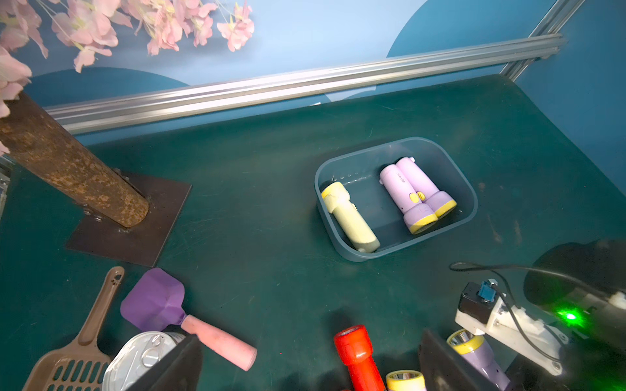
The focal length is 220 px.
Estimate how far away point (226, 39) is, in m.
0.36
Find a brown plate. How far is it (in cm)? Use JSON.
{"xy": [136, 236], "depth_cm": 34.0}
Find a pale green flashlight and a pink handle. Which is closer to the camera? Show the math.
Pale green flashlight: at (349, 216), depth ≈ 33.8 cm
Pink handle: at (217, 342), depth ≈ 27.0 cm
Compare the depths: 27.0 < 33.8
Closer: pink handle
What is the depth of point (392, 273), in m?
0.35
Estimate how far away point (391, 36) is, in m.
0.45
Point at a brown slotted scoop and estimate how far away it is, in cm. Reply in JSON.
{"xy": [78, 339], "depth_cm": 26.7}
